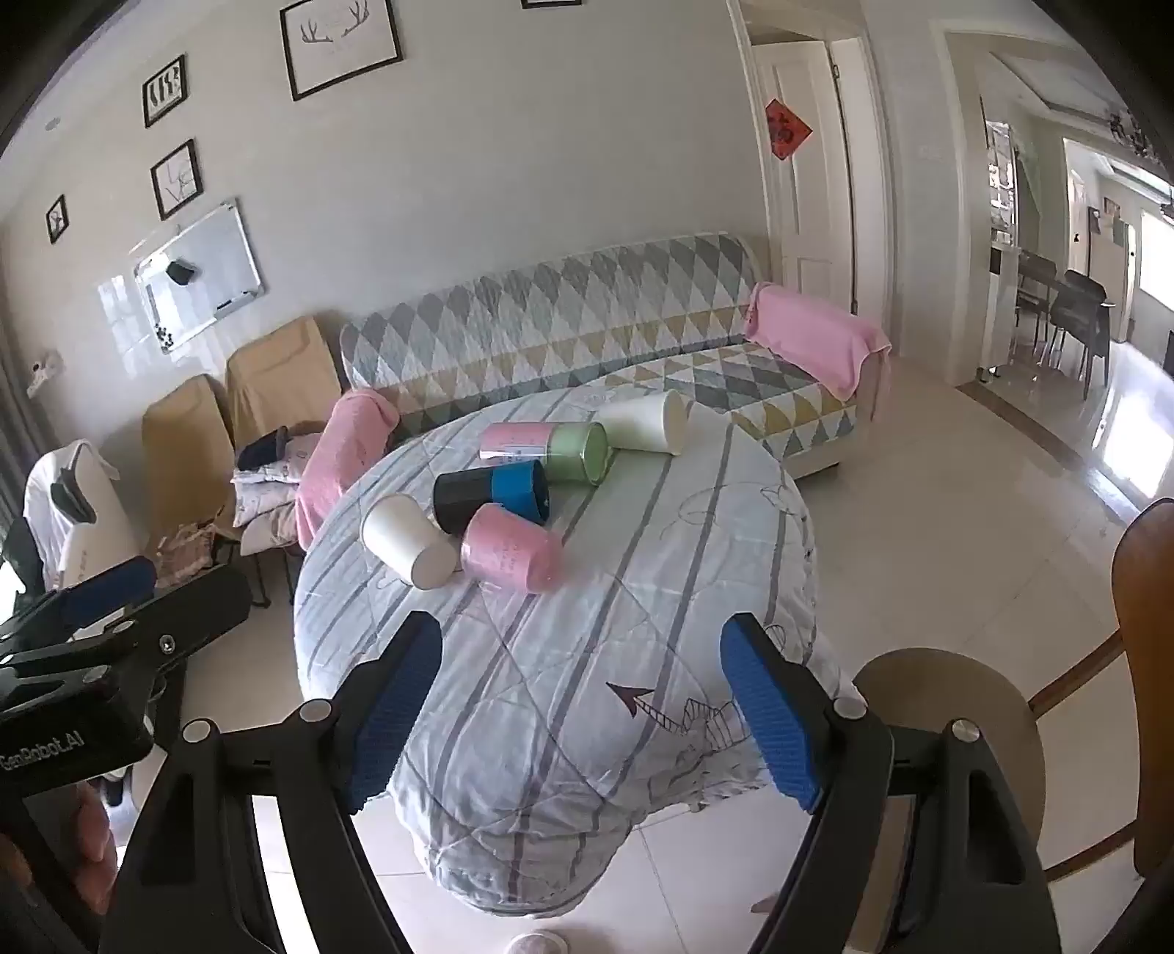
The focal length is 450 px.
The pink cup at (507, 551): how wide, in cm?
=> 5.8 cm.
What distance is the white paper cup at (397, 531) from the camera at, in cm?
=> 39.7 cm.
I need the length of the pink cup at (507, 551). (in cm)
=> 8.3 cm.
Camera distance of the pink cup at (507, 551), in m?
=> 0.359 m.
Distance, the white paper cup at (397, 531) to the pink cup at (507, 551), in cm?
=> 11.8 cm.
